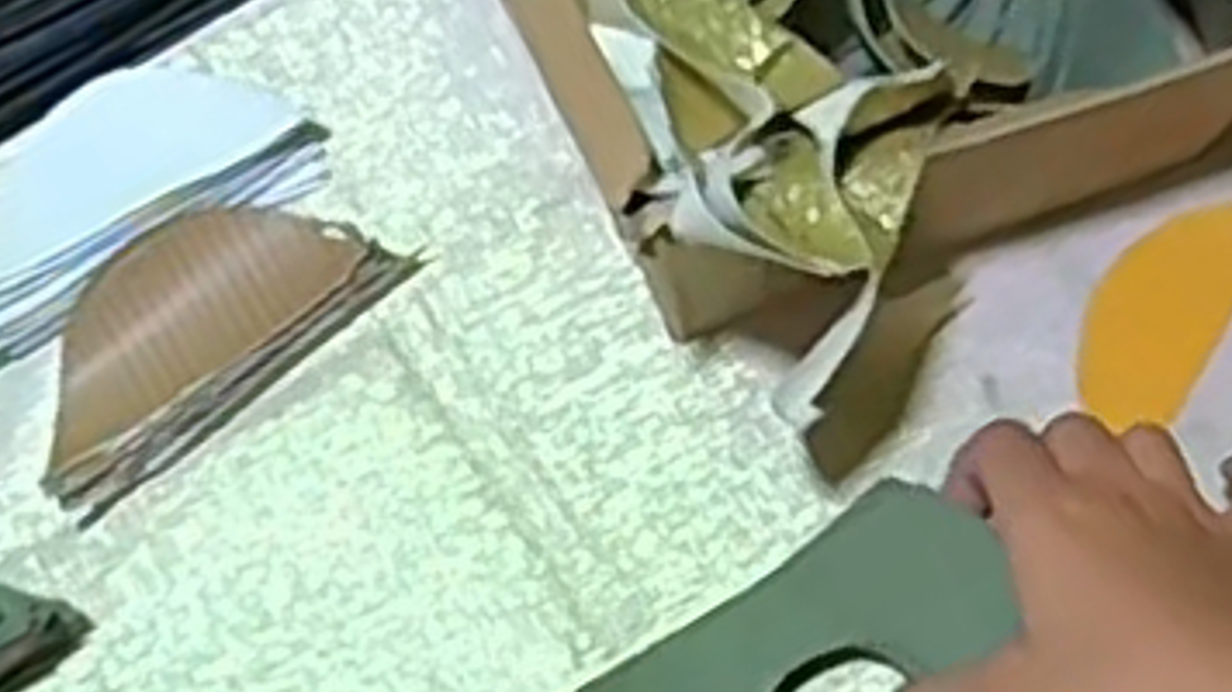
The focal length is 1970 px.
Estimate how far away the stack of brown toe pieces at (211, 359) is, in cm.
61.1
